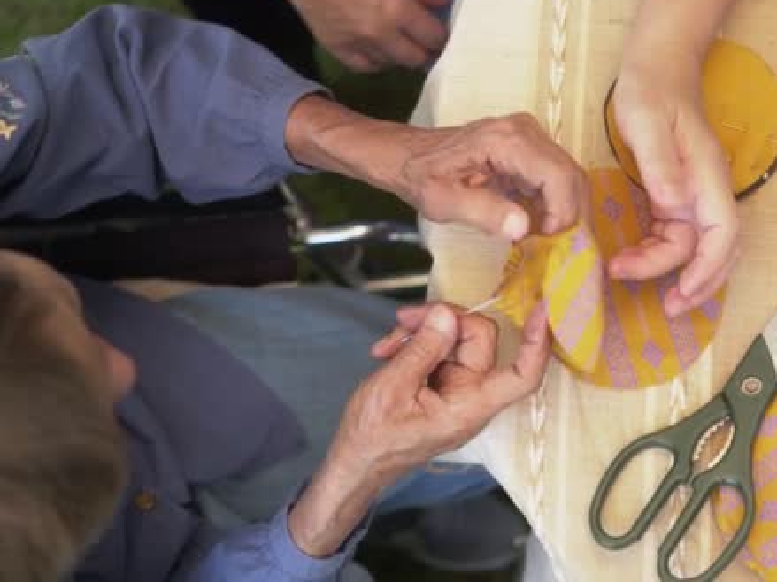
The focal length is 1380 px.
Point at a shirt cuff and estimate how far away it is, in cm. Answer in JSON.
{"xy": [280, 112], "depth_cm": 84.8}
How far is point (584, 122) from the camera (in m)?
0.79
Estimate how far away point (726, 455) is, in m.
0.74
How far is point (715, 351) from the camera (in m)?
0.77
